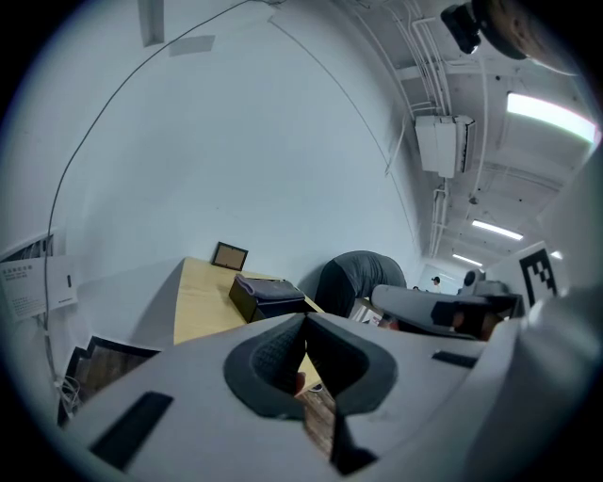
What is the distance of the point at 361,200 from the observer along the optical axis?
1.16 metres

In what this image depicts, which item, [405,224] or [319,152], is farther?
[405,224]

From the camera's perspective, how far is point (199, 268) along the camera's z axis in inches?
18.96

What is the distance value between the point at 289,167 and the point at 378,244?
142.4 cm

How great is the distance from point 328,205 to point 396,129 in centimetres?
154.0

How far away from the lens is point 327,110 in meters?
0.71

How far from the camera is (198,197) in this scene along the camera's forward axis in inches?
19.24

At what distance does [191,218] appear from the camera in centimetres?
49.4

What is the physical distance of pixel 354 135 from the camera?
90.8 centimetres

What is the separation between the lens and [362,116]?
0.90 m

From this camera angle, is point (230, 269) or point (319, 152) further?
point (319, 152)

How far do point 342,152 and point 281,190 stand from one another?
1.829 ft

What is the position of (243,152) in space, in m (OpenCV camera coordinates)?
(-0.265, -0.395, 0.541)

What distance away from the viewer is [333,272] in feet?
2.84

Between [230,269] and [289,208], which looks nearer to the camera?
[230,269]

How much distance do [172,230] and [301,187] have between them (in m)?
0.66

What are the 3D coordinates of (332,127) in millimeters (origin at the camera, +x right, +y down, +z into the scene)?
(186, -742, 772)

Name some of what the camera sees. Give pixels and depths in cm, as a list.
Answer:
- box (245, 302): 36.7 cm
